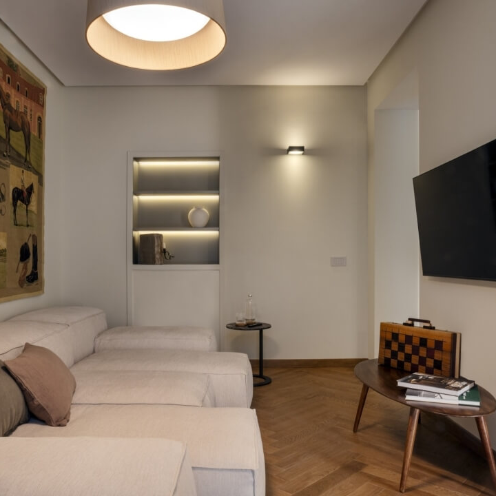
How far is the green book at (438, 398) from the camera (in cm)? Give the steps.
Opposite edges: (404, 396), (480, 396)
Physical size ~ 36.5 cm
Size in pixels = 480 - 404 = 76 px
Focal length ~ 480 px
Depth = focal length * physical size / size in pixels = 480 * 36.5 / 76 = 230.5 cm
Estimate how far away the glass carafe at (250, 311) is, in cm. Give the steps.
Opposite edges: (250, 294), (249, 325)
Physical size ~ 30.5 cm
Size in pixels = sqrt((250 - 249)**2 + (325 - 294)**2) = 31 px
Depth = focal length * physical size / size in pixels = 480 * 30.5 / 31 = 472.3 cm
